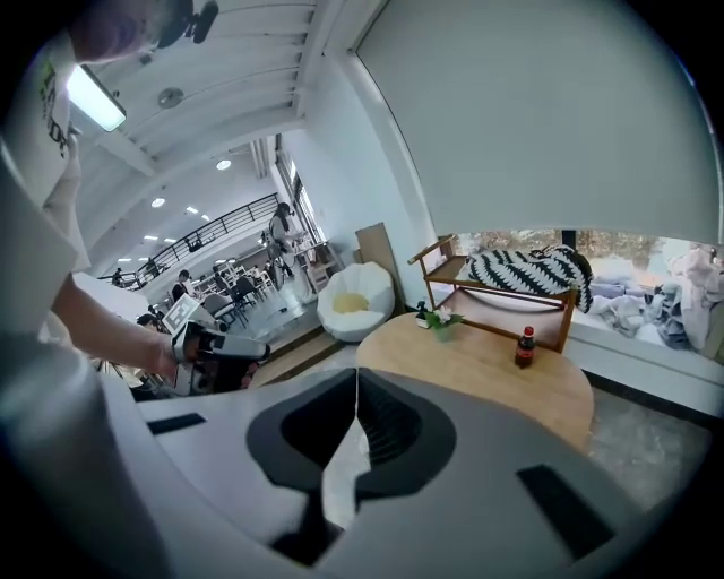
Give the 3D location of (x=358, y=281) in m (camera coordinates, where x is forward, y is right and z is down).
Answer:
(1.941, -0.011, -0.063)

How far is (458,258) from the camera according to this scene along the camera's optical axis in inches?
36.52

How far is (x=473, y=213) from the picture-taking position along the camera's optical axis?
917mm

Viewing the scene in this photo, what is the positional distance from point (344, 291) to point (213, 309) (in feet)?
7.53

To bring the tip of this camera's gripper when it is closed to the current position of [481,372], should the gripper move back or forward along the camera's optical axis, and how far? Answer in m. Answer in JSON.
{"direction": "forward", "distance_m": 0.388}

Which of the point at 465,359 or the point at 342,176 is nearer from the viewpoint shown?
the point at 465,359

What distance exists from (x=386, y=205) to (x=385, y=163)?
0.34 metres

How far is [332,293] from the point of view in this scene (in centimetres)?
195.7

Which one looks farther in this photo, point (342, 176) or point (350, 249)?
point (350, 249)

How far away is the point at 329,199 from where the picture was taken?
2.27m

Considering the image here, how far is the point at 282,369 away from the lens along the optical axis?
157.1cm

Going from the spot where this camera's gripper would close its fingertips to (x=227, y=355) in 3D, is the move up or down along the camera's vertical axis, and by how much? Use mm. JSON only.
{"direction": "down", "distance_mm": 41}

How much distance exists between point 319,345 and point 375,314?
2.326ft

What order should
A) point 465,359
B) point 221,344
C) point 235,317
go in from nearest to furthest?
point 221,344
point 465,359
point 235,317

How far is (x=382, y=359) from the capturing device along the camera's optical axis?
2.539 feet

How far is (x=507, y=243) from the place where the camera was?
36.21 inches

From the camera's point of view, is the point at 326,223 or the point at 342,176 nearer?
the point at 342,176

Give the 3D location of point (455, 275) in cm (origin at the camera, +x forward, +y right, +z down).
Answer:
(77.1, 47.0, -5.5)

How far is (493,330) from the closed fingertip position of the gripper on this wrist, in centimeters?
79.6

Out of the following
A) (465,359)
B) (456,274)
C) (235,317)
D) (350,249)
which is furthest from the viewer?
(235,317)

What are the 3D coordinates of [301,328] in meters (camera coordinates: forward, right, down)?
(2.012, -0.706, 0.516)

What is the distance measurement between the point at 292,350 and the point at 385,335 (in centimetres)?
135.6

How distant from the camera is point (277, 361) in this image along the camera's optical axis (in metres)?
1.71

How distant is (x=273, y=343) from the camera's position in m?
1.91

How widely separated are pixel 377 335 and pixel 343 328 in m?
0.66

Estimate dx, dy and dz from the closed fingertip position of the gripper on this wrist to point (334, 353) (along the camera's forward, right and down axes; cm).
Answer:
(157.9, -24.7, 63.6)

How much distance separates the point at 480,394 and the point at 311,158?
292.2 centimetres
